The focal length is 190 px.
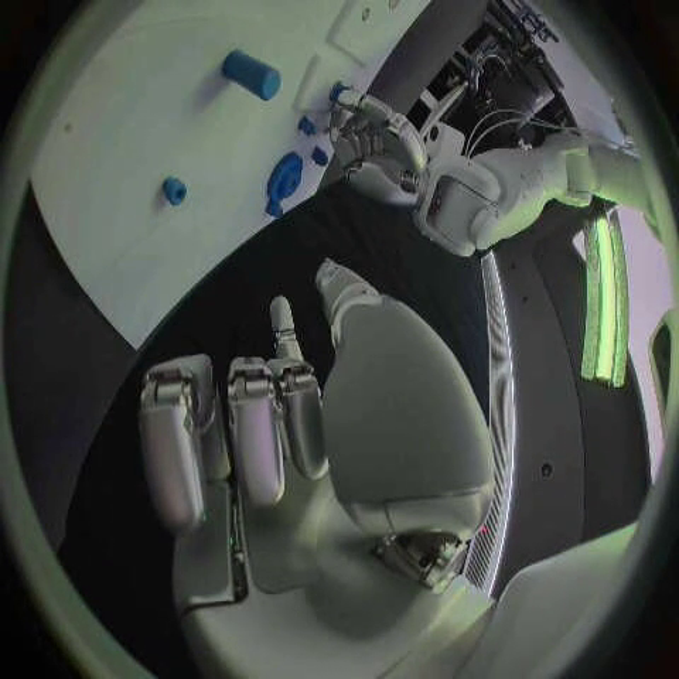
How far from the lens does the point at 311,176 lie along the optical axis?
0.30m

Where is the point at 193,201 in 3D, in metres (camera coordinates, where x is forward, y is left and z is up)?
(0.120, 0.119, 0.094)

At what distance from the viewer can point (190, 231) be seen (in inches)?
5.50

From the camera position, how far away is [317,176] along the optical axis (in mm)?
317

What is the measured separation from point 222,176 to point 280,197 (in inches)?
4.34

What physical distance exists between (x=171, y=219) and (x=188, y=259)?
60mm

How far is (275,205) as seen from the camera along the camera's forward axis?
243mm

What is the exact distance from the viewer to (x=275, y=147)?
0.543 ft

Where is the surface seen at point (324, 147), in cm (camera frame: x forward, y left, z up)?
(25.6, 1.5, 25.5)

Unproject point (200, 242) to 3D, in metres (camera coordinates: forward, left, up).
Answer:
(0.165, 0.143, 0.083)

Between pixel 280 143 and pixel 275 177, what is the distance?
0.04 metres

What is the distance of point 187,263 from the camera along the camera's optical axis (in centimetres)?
16.5

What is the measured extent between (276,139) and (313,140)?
0.282 ft

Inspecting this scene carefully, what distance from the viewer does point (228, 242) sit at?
0.22 metres

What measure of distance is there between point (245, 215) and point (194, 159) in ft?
0.41

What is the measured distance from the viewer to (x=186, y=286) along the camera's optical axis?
0.610 feet

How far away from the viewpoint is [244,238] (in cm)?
24.6
